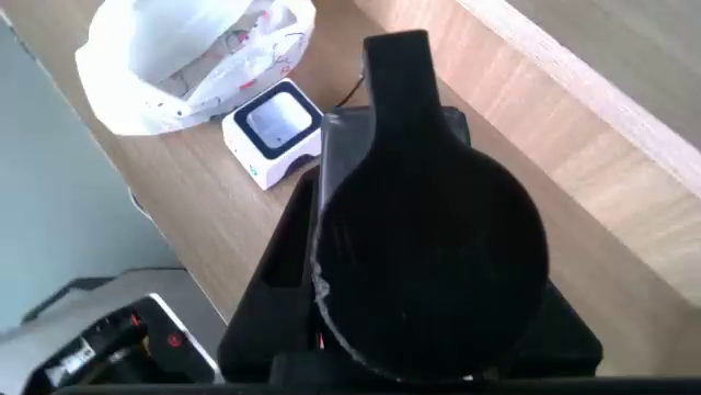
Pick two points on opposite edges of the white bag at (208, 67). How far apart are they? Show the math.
Physical size ≈ 27.2 cm
Edges: (78, 67), (292, 67)
Size in pixels = 292 - 78 = 214 px
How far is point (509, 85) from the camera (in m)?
0.478
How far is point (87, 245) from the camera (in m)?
1.087
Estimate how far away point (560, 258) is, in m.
0.499
